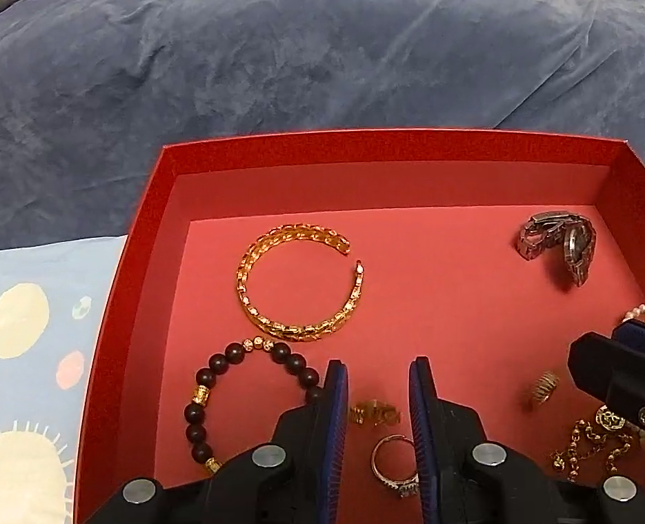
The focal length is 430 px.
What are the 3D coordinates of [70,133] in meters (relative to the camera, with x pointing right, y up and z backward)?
(-0.433, 0.214, -0.609)

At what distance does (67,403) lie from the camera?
157 mm

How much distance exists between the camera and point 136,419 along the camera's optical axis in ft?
0.452

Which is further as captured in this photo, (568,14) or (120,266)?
(568,14)

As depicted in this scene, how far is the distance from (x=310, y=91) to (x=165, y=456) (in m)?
0.545

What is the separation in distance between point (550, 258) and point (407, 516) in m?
0.143

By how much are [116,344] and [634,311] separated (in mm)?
217

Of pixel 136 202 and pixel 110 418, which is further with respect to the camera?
pixel 136 202

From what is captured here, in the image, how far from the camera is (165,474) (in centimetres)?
14.0

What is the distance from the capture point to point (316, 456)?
82 millimetres

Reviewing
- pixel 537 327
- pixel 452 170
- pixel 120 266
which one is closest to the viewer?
pixel 120 266

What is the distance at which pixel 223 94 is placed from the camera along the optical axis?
586 mm

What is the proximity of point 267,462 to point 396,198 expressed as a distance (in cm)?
16.0

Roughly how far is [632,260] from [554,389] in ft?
0.303

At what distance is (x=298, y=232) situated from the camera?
0.206 m

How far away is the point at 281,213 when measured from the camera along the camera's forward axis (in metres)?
0.217

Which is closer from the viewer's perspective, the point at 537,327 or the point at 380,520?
the point at 380,520

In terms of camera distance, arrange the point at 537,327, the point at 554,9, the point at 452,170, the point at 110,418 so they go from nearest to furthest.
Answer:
the point at 110,418, the point at 537,327, the point at 452,170, the point at 554,9

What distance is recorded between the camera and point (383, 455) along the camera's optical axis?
143mm

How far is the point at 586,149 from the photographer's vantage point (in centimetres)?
18.6

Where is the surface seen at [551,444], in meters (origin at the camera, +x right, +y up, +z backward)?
(0.087, -0.072, -0.138)

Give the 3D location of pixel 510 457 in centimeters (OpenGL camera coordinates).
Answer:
(3.6, -3.9, -7.1)

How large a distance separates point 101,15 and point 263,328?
0.641 m
